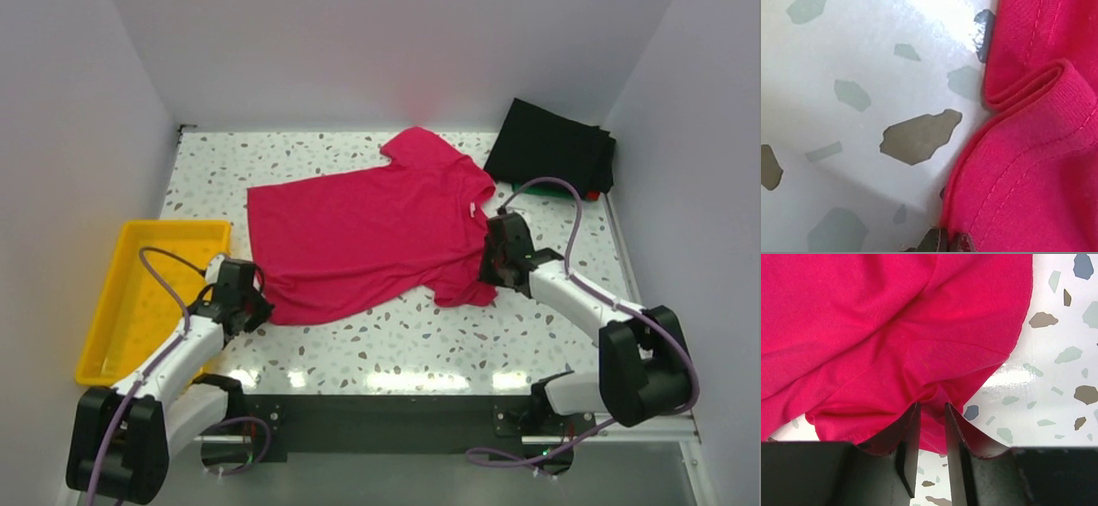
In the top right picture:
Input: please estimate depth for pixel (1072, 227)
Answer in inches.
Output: 6.3 inches
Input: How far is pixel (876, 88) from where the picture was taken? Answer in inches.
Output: 5.3 inches
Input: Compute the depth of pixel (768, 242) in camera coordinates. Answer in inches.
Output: 5.4 inches
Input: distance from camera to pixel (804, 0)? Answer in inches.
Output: 4.9 inches
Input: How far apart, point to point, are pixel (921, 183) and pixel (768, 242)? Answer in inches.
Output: 1.9 inches
